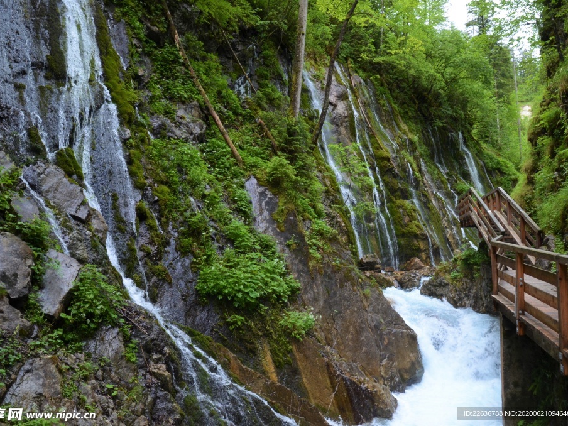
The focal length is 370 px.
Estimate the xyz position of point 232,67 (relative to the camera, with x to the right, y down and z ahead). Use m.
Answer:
(-1.83, -5.14, 13.17)

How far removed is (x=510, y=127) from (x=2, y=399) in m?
35.0

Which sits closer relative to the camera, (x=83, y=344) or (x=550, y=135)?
(x=83, y=344)

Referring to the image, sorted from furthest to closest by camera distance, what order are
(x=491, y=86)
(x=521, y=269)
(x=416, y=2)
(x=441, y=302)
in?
1. (x=491, y=86)
2. (x=416, y=2)
3. (x=441, y=302)
4. (x=521, y=269)

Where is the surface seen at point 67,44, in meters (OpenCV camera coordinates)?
(-4.65, -3.62, 8.02)

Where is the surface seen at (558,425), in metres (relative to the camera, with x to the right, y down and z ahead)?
(4.17, 3.23, 5.66)

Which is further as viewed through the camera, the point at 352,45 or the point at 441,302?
the point at 352,45

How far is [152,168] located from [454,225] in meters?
16.3

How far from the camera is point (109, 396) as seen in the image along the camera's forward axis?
160 inches

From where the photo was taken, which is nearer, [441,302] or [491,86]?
[441,302]

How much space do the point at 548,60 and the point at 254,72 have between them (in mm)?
9923

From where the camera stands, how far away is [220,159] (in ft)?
30.7

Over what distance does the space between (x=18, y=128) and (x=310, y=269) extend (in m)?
5.98

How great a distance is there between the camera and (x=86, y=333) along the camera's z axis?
176 inches

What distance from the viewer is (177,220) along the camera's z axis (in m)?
7.27

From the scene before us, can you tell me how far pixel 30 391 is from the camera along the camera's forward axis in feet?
11.6

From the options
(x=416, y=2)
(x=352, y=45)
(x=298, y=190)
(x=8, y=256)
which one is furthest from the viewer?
(x=352, y=45)

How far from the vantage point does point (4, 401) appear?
3.36 metres

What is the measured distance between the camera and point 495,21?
13.3 metres

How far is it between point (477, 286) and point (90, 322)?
36.3 ft

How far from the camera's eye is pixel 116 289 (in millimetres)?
5203

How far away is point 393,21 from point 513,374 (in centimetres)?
2120

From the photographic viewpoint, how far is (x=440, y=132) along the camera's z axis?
80.9 feet
